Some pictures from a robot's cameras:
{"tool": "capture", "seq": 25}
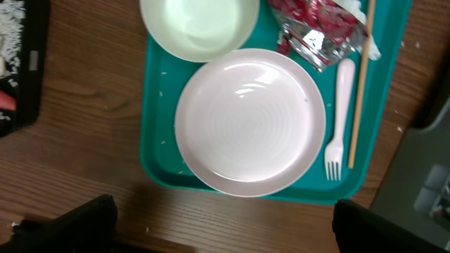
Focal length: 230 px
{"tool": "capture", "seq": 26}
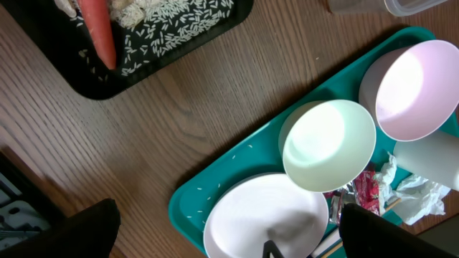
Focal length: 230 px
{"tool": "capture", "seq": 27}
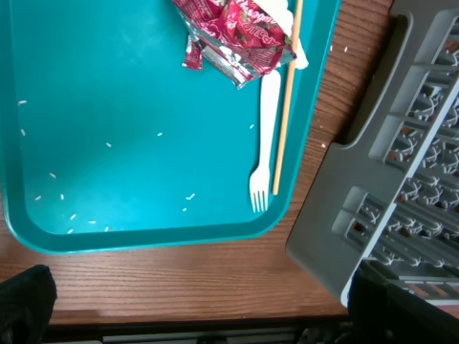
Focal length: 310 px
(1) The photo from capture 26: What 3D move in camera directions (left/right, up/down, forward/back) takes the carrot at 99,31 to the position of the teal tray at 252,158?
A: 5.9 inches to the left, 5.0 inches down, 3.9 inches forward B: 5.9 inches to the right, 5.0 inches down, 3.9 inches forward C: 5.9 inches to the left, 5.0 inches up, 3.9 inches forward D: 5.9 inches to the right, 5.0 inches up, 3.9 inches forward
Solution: B
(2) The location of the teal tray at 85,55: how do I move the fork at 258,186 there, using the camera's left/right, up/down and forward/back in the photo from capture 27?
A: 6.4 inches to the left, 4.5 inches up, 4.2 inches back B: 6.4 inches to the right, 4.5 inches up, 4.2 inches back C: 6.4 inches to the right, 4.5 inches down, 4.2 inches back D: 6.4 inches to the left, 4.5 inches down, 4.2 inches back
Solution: A
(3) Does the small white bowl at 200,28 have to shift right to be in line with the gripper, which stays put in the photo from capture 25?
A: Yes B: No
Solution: A
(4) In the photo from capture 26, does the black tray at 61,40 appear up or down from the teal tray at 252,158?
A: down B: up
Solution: B
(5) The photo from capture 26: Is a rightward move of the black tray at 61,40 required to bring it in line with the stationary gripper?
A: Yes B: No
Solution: A
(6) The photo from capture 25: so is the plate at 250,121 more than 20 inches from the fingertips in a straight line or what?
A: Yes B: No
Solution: B
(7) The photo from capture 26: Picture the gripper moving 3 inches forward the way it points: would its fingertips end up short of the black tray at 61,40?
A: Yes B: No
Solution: A
